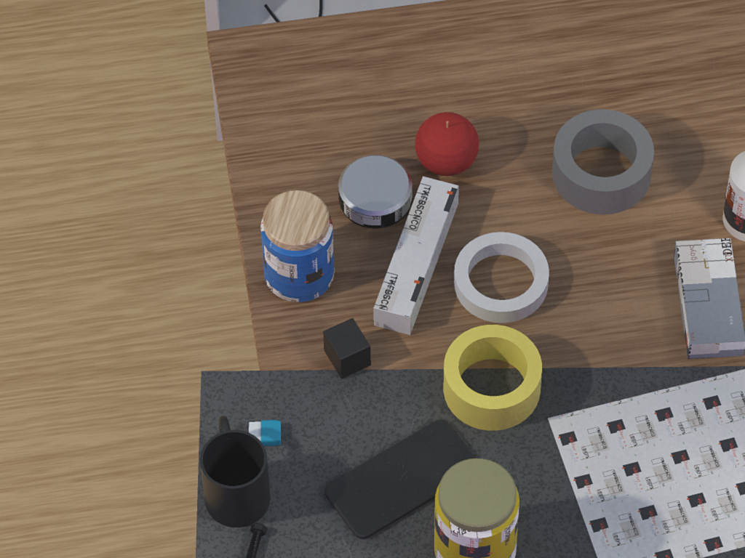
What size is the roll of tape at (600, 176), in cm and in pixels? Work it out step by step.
Physical span ≈ 12.5 cm
Endpoints: (596, 214), (608, 110)
Span in the image = sqrt((608 - 596)^2 + (214 - 110)^2) = 105 px
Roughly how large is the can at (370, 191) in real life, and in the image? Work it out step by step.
Physical span ≈ 8.4 cm
Endpoints: (338, 191), (412, 191)
Span in the image = 412 - 338 = 74 px
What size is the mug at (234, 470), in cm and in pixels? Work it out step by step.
Physical span ≈ 10.8 cm
Endpoints: (231, 430), (239, 526)
Span in the image = sqrt((239 - 231)^2 + (526 - 430)^2) = 96 px
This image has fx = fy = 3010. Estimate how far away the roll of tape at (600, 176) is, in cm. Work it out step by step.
Distance from the camera = focal length * physical span / span in the image = 3010 * 12.5 / 105 = 358.3 cm
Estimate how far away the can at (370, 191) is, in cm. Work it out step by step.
Distance from the camera = focal length * physical span / span in the image = 3010 * 8.4 / 74 = 341.7 cm
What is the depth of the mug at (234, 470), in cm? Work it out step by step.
Distance from the camera = focal length * physical span / span in the image = 3010 * 10.8 / 96 = 338.6 cm
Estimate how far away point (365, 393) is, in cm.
334.9
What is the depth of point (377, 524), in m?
3.25
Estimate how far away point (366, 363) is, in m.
3.36
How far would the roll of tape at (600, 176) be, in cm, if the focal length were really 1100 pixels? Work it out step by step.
Distance from the camera = focal length * physical span / span in the image = 1100 * 12.5 / 105 = 131.0 cm
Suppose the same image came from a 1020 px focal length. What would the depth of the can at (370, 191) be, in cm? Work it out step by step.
Distance from the camera = focal length * physical span / span in the image = 1020 * 8.4 / 74 = 115.8 cm
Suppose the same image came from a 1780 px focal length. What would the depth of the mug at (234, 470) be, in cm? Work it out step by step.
Distance from the camera = focal length * physical span / span in the image = 1780 * 10.8 / 96 = 200.2 cm
